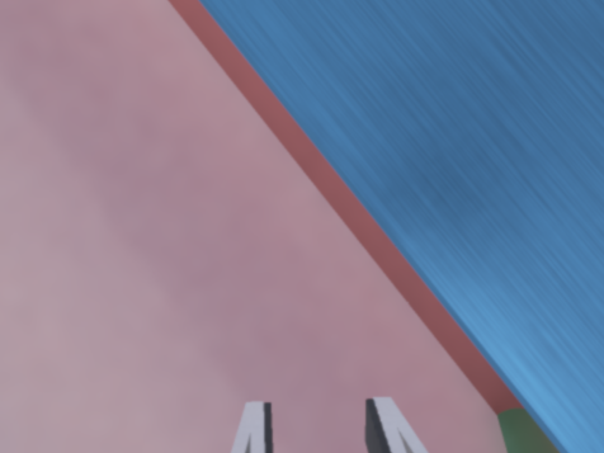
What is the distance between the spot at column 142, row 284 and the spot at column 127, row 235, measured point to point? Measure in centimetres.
Close to 3.6 centimetres.

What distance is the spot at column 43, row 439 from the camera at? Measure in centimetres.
19.3 centimetres.

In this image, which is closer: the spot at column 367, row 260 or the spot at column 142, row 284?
The spot at column 142, row 284 is nearer the lens.

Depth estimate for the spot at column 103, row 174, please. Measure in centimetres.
34.3 centimetres, roughly.

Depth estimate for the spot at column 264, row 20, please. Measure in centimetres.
It's roughly 15.4 centimetres from the lens.

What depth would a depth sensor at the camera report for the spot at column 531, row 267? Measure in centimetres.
That's 14.9 centimetres.

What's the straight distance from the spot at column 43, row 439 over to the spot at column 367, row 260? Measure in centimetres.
That's roughly 65.5 centimetres.

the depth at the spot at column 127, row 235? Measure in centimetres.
Looks like 32.2 centimetres.

